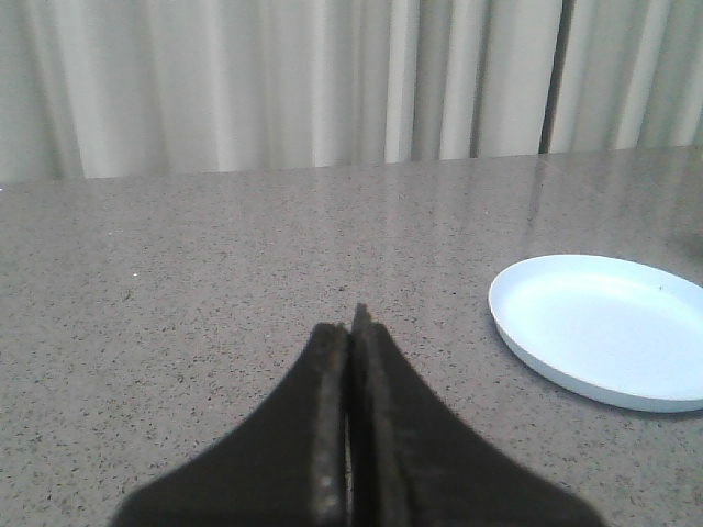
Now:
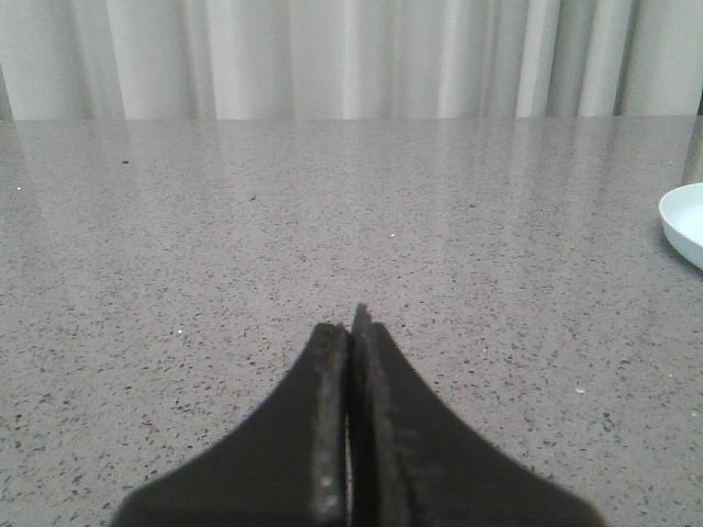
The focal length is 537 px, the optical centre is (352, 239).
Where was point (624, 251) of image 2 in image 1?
[465, 336]
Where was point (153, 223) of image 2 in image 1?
[20, 341]
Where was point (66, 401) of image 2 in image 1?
out of view
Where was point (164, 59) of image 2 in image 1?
[20, 117]
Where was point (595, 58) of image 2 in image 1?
[451, 106]
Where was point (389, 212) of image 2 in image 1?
[264, 302]
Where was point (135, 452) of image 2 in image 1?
out of view
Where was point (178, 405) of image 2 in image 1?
out of view
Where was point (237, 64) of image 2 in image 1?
[103, 121]
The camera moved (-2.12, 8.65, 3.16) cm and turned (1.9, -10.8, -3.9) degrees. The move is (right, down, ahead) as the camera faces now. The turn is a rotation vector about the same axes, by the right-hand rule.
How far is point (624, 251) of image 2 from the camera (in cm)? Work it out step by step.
Match in image 1: (465, 336)
Lens distortion: small
Corrected for the turn = (465, 336) rotated by (-1.9, 10.8, 3.9) degrees = (569, 372)
Shift in y = 372 − 251 = 121 px
Pixels from centre = 372 − 239 = 133 px
Depth = (focal length × move down − pixels from centre × move ahead) ÷ shift = (537 × 8.65 − 133 × 3.16) ÷ 121 = (4645.05 − 420.28) ÷ 121 = 4224.77 ÷ 121 = 34.9 cm
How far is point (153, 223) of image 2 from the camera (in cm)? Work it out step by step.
Match in image 1: (20, 341)
Lens distortion: small
Corrected for the turn = (20, 341) rotated by (-1.9, 10.8, 3.9) degrees = (139, 332)
Shift in y = 332 − 223 = 109 px
Pixels from centre = 332 − 239 = 93 px
Depth = (focal length × move down − pixels from centre × move ahead) ÷ shift = (537 × 8.65 − 93 × 3.16) ÷ 109 = (4645.05 − 293.88) ÷ 109 = 4351.17 ÷ 109 = 39.9 cm
